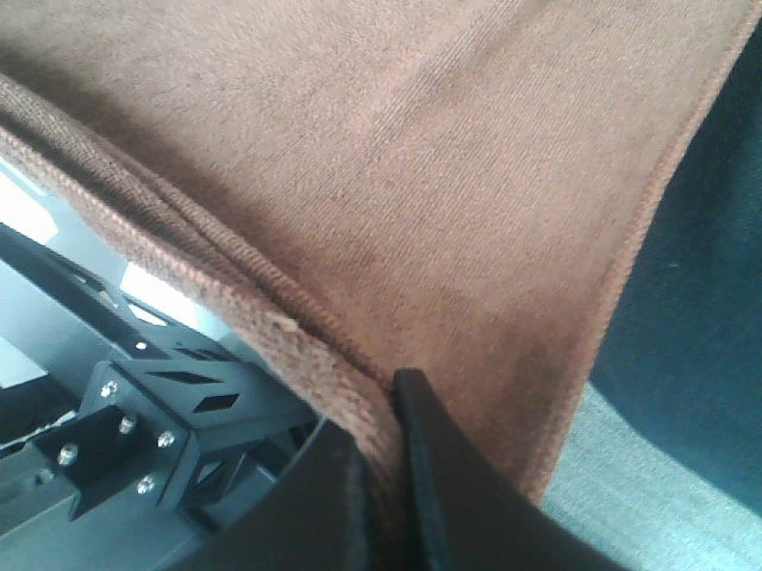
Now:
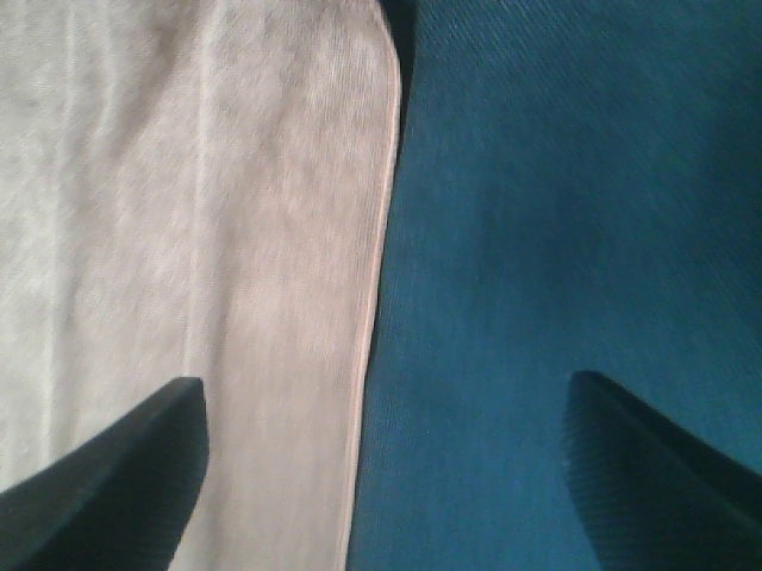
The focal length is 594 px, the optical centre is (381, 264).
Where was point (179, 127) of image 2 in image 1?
out of view
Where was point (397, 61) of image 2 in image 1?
out of view
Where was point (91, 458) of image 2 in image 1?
on the gripper
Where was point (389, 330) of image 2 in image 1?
out of view
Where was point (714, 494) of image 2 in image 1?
on the gripper
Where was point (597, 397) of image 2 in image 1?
on the gripper
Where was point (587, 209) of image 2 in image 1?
out of view
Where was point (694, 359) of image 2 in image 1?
out of view
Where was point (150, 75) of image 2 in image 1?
out of view
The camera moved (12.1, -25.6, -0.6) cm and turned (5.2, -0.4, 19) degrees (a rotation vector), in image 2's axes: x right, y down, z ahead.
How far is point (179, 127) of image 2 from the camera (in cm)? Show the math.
Same point in image 1: out of view, so can't triangulate
Estimated depth ≈ 23.5 cm
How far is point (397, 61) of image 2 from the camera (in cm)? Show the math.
Same point in image 1: out of view, so can't triangulate
Estimated depth ≈ 20.3 cm
